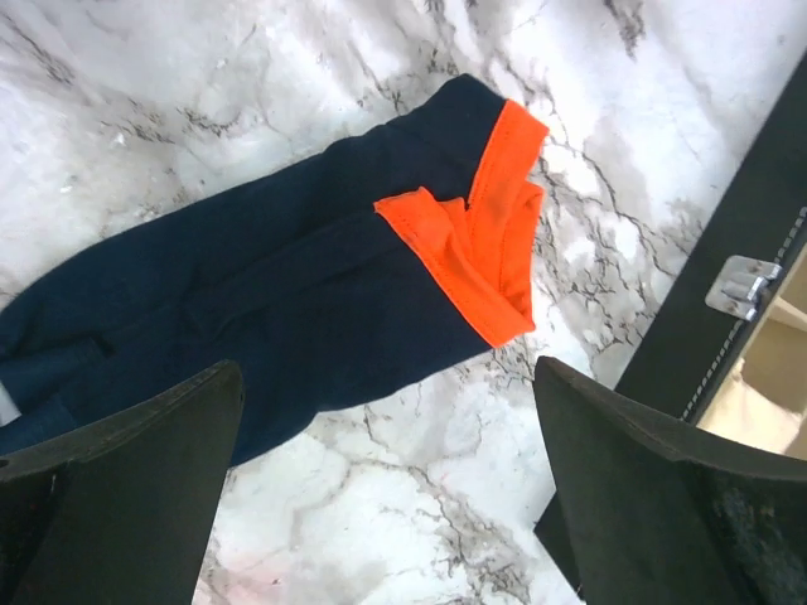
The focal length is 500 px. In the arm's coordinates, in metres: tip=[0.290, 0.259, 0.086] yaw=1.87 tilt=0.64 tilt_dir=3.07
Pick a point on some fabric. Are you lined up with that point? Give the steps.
Fabric: at (348, 274)
Going straight down, the gripper lands at: (354, 315)
Offset right in the picture ≈ -0.002 m
Offset up in the picture ≈ 0.017 m
Picture right, in the arm's axes = (cos(yaw), sin(yaw)) = (cos(1.87), sin(1.87)) = (-0.295, 0.956)
Picture up, in the arm's axes = (-sin(yaw), cos(yaw)) = (-0.956, -0.295)
Move = offset right · picture right + offset up · picture up = -0.002 · (-0.295, 0.956) + 0.017 · (-0.956, -0.295) = (-0.016, -0.007) m
New position = tip + move = (0.290, 0.259) + (-0.016, -0.007) = (0.274, 0.252) m
Length of the move = √((-0.016)² + (-0.007)²) = 0.017 m
Lined up (within 0.02 m)? 0.017 < 0.02, so yes
